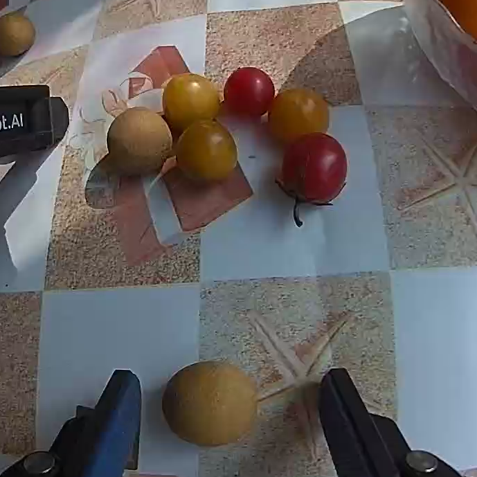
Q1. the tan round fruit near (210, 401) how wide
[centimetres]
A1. Probably around 2.7 centimetres.

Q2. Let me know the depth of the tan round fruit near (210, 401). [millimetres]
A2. I'd say 110 millimetres.

